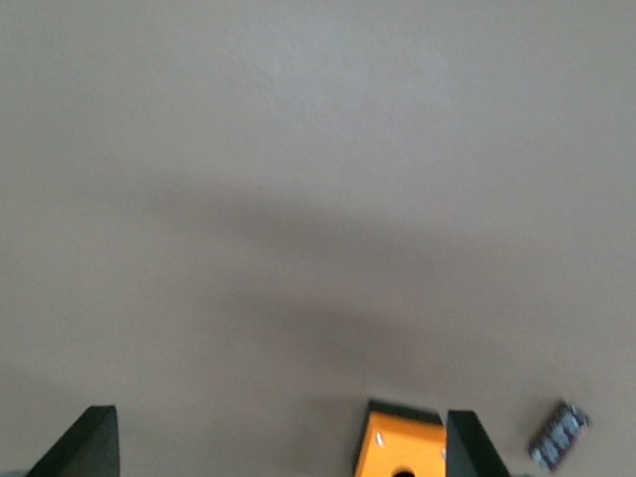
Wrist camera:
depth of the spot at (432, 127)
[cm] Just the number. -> 49.1
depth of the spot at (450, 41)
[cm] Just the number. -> 47.6
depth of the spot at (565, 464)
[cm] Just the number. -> 54.9
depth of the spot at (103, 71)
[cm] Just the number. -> 48.9
